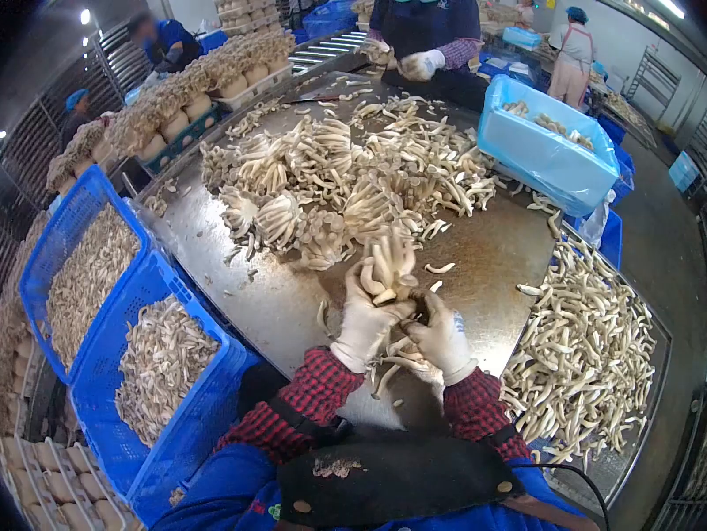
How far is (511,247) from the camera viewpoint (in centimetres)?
63.3

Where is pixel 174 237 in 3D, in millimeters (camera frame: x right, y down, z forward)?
(-602, -99, 769)

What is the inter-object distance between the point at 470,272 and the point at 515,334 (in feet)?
0.610

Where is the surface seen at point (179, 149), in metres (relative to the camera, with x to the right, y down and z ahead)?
(-0.774, -0.523, 0.949)

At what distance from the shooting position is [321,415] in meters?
0.320

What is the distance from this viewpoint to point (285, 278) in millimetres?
656

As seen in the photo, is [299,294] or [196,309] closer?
[196,309]

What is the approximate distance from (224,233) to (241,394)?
18.17 inches

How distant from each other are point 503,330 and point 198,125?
1409 millimetres

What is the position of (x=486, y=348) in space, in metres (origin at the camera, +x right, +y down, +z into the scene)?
(0.291, 0.180, 0.525)

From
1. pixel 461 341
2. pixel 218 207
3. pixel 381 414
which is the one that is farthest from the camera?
pixel 218 207

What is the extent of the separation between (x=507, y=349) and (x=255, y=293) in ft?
2.028

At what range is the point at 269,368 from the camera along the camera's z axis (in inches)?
24.24

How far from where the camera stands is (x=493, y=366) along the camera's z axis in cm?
50.3

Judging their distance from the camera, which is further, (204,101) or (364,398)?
(204,101)

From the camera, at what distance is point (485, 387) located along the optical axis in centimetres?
30.6

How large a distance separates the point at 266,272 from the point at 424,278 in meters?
0.389

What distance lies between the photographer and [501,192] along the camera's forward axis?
728mm

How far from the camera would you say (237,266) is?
0.685 meters

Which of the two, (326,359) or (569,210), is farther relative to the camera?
(569,210)

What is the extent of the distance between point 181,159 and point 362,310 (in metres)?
1.101

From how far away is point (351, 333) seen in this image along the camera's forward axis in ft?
1.169

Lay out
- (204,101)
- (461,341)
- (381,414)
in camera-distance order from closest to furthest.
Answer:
(461,341)
(381,414)
(204,101)
